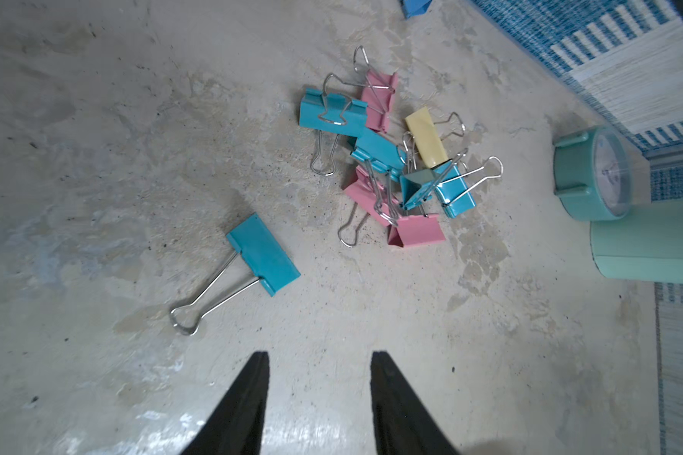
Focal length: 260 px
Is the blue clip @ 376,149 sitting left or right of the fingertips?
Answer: right
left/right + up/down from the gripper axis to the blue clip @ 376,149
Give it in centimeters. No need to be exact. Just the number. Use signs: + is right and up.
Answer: 4, 4
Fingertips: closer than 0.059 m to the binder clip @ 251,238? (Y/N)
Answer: N
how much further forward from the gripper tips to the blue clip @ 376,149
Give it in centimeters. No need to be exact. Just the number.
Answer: 15
